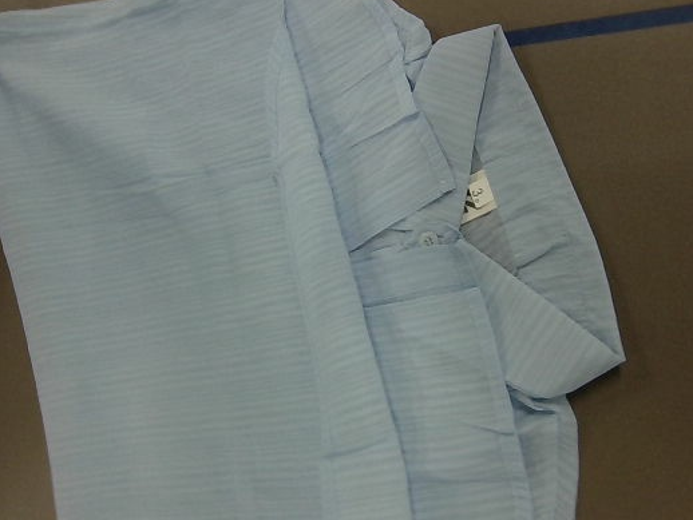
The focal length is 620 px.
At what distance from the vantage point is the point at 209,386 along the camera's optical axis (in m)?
0.410

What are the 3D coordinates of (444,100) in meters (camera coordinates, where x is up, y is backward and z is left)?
(0.094, -0.363, -0.058)

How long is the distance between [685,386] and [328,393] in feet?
0.626

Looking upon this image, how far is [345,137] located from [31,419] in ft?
1.060

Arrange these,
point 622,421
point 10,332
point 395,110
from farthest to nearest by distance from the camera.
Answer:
point 10,332, point 395,110, point 622,421

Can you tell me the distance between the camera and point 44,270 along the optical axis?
0.490 meters

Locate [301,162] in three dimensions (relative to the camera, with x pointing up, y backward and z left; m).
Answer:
(0.064, -0.402, 0.029)

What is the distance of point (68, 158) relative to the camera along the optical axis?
48.1 centimetres

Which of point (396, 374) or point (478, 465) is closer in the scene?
point (478, 465)

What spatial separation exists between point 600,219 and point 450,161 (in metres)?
0.090

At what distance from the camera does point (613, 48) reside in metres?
0.328

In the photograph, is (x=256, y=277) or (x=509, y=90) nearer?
(x=509, y=90)

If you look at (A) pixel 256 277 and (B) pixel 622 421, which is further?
(A) pixel 256 277

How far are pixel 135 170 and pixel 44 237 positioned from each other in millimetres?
106

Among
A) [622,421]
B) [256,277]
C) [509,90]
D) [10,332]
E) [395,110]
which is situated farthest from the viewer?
[10,332]

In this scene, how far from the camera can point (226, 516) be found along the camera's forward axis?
39.0cm

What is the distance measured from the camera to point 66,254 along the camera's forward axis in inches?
19.00

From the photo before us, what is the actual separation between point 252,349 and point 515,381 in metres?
0.168

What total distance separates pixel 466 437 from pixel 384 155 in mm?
171

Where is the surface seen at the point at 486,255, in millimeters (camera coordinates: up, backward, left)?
(2, -343, -78)

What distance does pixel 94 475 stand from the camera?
1.431ft

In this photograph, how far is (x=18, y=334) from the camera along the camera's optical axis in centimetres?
49.8

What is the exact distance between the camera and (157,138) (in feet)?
1.477
